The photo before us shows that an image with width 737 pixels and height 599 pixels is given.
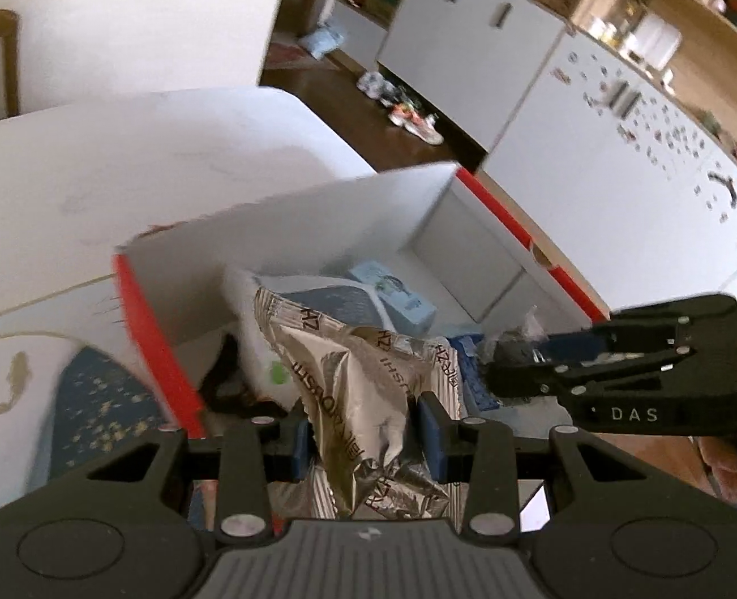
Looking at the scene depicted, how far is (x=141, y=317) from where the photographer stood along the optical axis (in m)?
0.169

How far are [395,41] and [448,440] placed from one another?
2563mm

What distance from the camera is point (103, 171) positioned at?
0.340 m

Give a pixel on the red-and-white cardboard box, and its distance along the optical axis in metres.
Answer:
(429,204), 0.362 metres

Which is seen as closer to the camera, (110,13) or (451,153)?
(110,13)

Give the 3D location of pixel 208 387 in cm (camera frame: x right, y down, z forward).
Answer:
(-9.5, 5.2, 23.7)

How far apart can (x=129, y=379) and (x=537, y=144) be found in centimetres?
191.2

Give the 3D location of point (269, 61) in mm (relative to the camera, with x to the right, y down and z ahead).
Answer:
(-598, -1423, 2228)

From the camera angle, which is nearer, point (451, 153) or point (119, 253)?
point (119, 253)

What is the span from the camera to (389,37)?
7.137ft

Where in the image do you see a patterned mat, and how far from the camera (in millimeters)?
(33,392), 211 millimeters

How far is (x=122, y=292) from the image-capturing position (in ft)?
0.611

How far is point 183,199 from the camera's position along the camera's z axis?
356 millimetres

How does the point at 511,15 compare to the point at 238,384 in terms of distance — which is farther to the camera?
the point at 511,15

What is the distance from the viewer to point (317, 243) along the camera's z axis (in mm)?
298

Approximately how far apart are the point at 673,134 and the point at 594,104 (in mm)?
368

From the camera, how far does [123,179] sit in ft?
1.130

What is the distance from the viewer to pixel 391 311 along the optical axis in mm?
303

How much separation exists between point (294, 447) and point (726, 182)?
1.781 meters

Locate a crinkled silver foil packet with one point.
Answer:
[358, 375]
